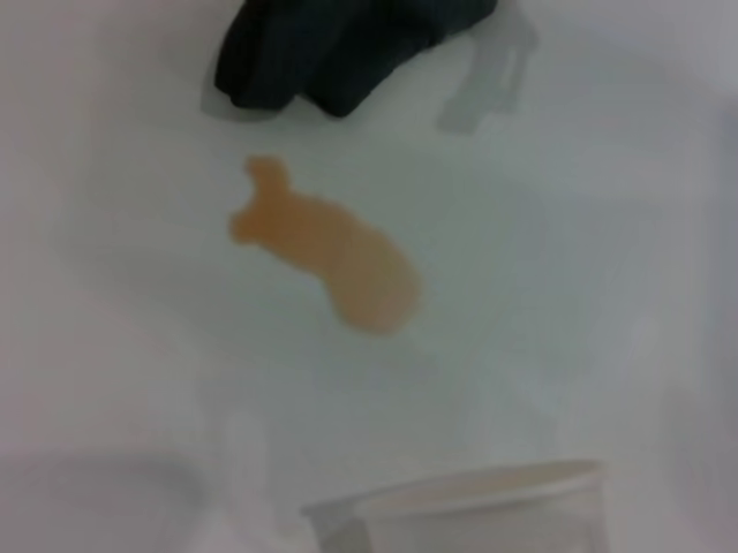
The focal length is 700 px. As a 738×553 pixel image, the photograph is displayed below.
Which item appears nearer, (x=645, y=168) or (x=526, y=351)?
(x=526, y=351)

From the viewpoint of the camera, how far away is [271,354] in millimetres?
247

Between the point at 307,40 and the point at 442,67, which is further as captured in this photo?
the point at 442,67

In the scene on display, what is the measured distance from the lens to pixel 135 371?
0.23 metres

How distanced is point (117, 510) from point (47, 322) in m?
0.07

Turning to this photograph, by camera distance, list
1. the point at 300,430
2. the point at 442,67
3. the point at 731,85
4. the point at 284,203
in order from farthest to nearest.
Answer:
the point at 731,85, the point at 442,67, the point at 284,203, the point at 300,430

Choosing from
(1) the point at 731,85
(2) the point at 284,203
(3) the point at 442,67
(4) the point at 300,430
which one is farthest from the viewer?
(1) the point at 731,85

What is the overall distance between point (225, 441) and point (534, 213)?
15.8cm

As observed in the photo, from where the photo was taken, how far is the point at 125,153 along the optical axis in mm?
262

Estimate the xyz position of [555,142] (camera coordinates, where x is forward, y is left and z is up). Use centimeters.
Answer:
(31.7, -8.7, 6.2)

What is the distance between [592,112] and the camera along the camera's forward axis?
0.33 m

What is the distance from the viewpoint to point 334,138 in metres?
0.29

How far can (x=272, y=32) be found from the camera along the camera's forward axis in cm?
25.6

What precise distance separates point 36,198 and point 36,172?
1.1cm

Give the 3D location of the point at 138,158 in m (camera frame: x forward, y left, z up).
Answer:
(0.263, 0.083, 0.045)

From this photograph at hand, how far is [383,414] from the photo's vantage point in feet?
0.82

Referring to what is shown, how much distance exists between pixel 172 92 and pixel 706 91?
25.8 centimetres

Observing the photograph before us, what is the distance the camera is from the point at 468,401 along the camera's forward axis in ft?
0.85

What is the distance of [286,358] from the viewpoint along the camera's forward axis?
9.76 inches

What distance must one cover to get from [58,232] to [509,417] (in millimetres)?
174

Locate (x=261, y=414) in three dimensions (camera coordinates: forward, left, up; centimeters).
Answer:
(23.8, 3.4, -4.6)

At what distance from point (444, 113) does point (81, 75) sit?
148 millimetres

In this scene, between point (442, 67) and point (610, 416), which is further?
point (442, 67)
